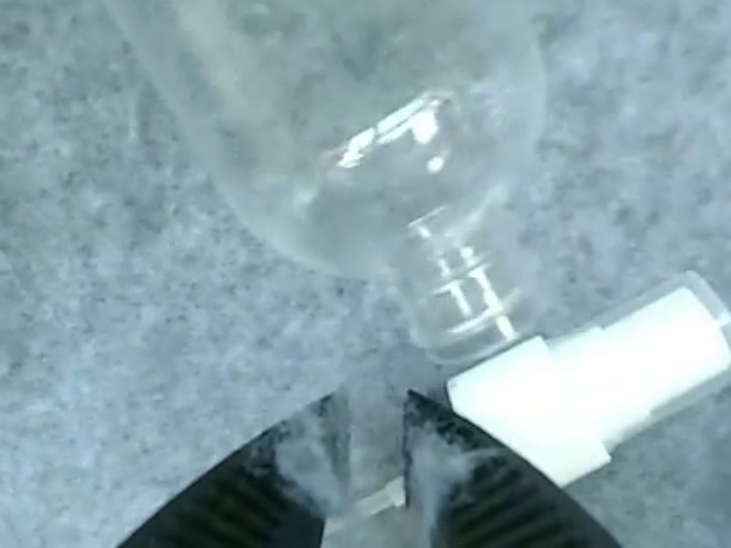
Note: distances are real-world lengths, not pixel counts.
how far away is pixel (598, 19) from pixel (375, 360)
About 0.062 m.
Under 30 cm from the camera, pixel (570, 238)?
Yes.
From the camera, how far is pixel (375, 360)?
About 0.130 m.
